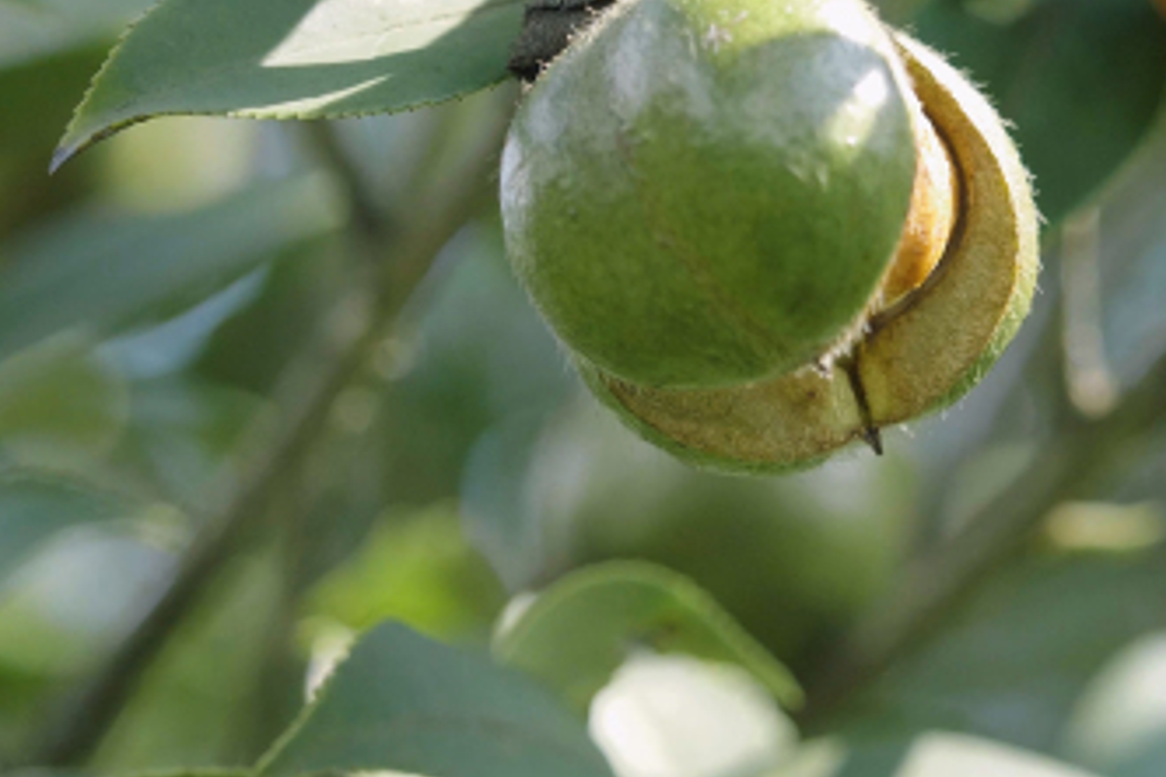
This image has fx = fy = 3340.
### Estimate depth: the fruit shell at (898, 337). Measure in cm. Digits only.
22.9

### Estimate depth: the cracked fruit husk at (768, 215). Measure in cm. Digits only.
20.2

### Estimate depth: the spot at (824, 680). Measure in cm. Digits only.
35.7

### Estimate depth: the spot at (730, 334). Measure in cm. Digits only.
20.7

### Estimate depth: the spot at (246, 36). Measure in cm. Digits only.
21.7

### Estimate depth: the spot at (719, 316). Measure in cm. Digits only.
20.6

